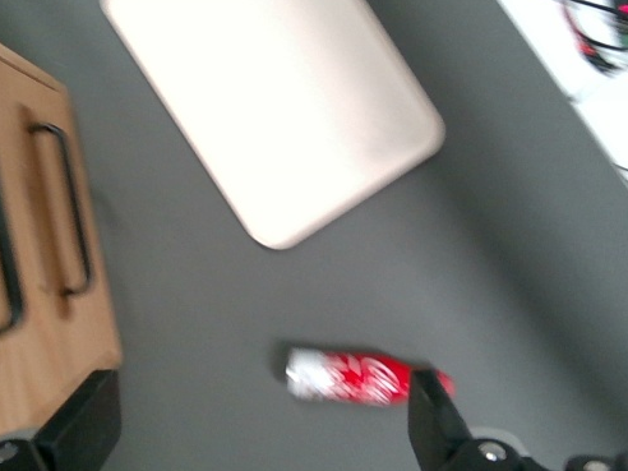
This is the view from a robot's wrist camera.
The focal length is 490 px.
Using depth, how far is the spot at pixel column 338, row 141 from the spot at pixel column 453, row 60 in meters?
Somewhere around 0.18m.
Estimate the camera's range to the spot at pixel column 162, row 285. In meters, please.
Maybe 0.60m.
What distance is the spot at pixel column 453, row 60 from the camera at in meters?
0.62m from the camera.
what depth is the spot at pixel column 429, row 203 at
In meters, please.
Close to 0.63m.
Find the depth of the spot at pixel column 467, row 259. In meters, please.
0.63m, roughly.
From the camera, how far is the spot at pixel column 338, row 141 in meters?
Roughly 0.61m.
